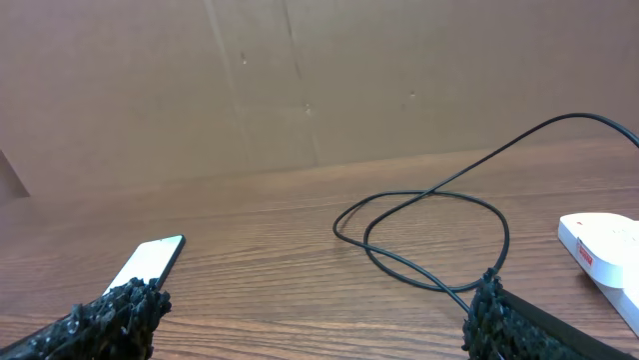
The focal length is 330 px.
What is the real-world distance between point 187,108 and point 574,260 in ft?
2.194

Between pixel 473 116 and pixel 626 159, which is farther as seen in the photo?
pixel 473 116

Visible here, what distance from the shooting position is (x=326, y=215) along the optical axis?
0.486m

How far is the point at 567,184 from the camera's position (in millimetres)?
430

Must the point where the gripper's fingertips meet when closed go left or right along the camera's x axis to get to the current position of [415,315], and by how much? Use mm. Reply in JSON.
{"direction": "right", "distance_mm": 92}

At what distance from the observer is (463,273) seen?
0.331 m

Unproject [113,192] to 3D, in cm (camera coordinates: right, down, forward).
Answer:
(-48.5, 3.3, 76.8)

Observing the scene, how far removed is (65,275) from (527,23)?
0.800 meters

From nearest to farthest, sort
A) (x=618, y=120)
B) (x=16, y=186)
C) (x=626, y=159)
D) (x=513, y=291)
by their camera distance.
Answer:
(x=513, y=291) → (x=626, y=159) → (x=618, y=120) → (x=16, y=186)

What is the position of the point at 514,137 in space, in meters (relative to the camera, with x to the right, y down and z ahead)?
(0.350, -0.073, 0.570)

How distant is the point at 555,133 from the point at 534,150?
0.060 metres

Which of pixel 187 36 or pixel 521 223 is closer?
pixel 521 223

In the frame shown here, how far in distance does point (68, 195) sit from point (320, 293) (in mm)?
803

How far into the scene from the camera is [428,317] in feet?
0.965

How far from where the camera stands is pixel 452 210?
432 millimetres

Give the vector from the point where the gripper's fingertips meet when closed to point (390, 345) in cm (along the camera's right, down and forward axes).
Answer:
(6.4, 10.9, 18.3)

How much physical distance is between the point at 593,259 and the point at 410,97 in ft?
1.244

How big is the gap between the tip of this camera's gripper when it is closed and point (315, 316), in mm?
250

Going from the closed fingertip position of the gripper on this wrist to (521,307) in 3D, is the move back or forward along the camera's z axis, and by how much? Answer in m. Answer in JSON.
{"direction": "back", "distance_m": 0.020}

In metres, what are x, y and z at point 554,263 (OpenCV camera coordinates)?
(0.236, 0.084, 0.319)

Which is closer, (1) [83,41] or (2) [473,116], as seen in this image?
(2) [473,116]

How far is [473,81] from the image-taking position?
1.779ft

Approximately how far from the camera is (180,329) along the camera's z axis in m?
0.342

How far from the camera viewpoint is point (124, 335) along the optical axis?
0.079 meters

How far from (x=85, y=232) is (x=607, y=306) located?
29.86 inches

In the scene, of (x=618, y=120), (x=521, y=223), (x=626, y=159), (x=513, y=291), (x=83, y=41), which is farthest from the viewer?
(x=83, y=41)

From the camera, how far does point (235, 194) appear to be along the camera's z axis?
2.036 ft
